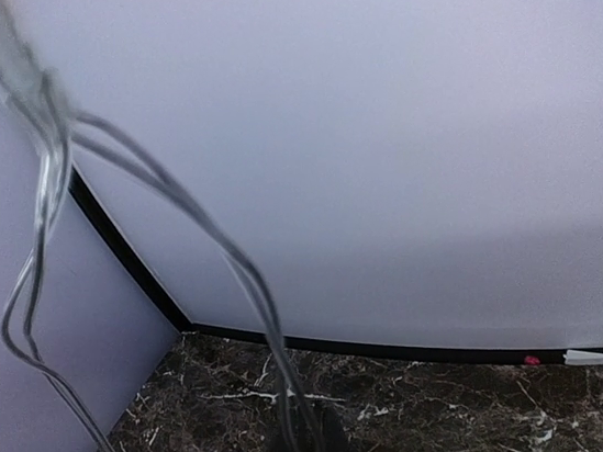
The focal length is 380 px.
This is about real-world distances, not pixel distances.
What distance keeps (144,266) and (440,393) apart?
650 mm

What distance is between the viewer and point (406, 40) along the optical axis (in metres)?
0.291

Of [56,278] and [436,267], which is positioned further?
[56,278]

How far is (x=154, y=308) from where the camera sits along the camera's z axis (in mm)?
822

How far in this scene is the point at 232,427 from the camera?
534 mm

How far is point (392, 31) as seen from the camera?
29.1cm

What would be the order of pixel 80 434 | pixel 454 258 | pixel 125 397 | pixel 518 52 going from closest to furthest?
pixel 518 52, pixel 454 258, pixel 80 434, pixel 125 397

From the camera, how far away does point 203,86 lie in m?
0.418

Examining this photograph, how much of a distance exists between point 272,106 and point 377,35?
0.469 feet

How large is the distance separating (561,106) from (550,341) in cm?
32.2

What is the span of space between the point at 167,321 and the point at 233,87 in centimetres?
63.8

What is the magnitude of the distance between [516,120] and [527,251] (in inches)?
5.99

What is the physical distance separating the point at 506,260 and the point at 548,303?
0.089 metres

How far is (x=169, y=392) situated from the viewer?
0.659m

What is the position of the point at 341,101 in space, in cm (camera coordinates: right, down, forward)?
(3.9, -12.3, 35.8)

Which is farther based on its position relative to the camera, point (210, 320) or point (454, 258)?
point (210, 320)

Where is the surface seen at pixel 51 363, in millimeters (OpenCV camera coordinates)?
(-494, 269, 594)

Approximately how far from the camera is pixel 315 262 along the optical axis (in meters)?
0.521

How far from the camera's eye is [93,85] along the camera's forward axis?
499 mm

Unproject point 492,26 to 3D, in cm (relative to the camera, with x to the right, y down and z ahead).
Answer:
(15.4, -16.3, 24.9)

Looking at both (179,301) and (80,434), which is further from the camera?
(179,301)

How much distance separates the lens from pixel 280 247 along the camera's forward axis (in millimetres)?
536

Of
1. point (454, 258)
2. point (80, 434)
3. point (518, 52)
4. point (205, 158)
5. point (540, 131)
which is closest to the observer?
point (518, 52)
